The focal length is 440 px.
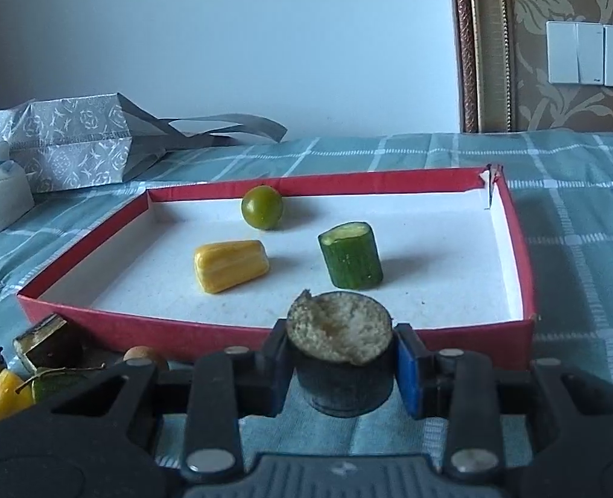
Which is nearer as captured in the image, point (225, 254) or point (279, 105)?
point (225, 254)

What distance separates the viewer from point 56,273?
11.82 inches

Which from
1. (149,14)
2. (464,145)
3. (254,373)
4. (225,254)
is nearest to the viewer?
(254,373)

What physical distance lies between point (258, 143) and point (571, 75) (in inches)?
17.81

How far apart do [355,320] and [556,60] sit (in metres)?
0.572

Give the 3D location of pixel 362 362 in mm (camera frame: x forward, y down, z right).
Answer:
(118, 31, 15)

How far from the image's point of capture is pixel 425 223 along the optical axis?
0.328m

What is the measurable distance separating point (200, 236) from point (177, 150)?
0.327 m

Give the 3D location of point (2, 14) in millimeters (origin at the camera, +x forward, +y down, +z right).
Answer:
(819, -562, -780)

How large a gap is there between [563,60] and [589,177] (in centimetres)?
25.1

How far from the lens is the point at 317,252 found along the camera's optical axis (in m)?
0.319

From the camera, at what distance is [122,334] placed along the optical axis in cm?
23.5

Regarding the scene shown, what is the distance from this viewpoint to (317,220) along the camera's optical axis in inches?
14.19

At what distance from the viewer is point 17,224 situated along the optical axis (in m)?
0.499

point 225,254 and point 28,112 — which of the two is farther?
point 28,112

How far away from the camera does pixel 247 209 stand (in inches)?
13.49

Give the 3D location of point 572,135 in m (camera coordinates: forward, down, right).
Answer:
(0.464, -0.135, 0.321)

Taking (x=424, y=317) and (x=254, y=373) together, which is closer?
(x=254, y=373)

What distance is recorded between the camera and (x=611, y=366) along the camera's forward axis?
17.8cm

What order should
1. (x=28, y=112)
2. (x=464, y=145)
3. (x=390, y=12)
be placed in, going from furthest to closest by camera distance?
(x=390, y=12)
(x=28, y=112)
(x=464, y=145)

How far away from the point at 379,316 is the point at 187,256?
0.246 meters

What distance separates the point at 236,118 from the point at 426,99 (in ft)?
0.973

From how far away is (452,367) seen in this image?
9.1 centimetres
